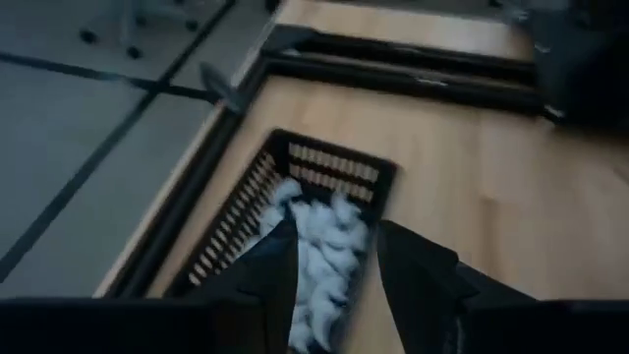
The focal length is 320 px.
> What advance is still needed to bring the fingertips level with the top bin at <334, 166>?
[A] 16 centimetres
[B] 25 centimetres
[A]
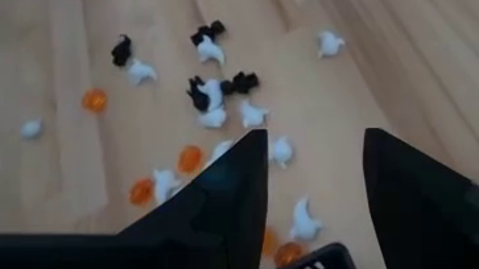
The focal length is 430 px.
> What advance is still needed to bring the fingertips level with the figures at <210, 90>?
[A] 12 centimetres
[B] 27 centimetres
[C] 6 centimetres
[D] 59 centimetres
[B]
